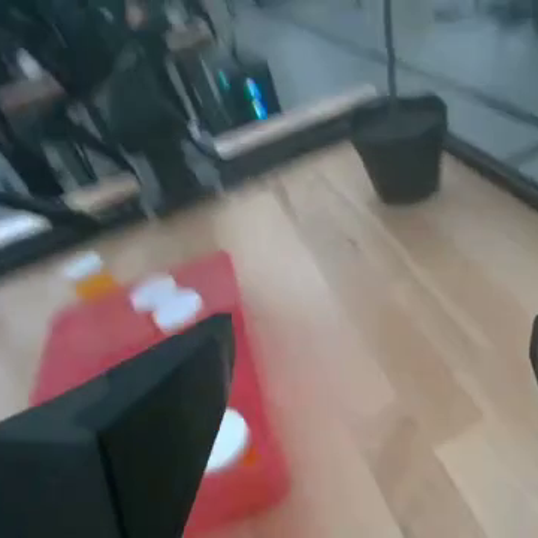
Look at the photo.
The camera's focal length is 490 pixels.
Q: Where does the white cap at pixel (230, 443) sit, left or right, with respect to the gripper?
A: Left.
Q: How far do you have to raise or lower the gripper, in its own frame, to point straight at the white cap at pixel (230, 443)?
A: Down by 16.3 centimetres.
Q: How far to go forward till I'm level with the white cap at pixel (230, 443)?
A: 16.0 centimetres.
